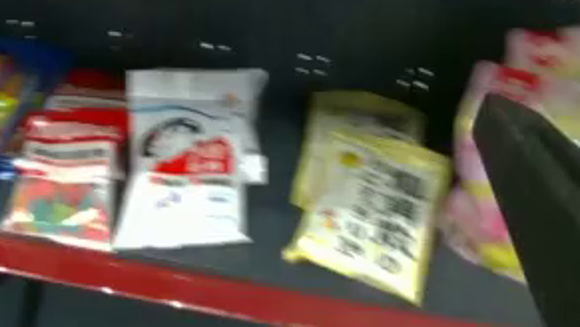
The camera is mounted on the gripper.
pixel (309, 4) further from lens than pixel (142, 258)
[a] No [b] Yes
[b]
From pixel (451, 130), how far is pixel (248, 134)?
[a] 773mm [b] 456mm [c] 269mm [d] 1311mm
[c]
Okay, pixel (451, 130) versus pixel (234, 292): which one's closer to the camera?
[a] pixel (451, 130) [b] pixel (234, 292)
[b]
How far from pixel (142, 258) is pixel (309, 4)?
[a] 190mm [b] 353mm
[b]
